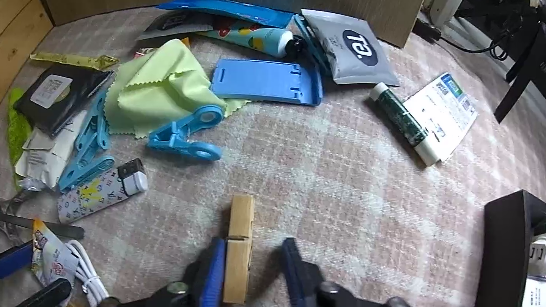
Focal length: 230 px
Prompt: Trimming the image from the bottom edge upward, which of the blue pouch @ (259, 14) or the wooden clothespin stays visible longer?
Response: The blue pouch.

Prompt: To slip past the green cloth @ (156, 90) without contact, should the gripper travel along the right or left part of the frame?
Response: Right.

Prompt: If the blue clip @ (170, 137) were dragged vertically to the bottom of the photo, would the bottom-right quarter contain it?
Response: No.

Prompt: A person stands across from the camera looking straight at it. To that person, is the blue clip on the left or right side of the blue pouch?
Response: Right.

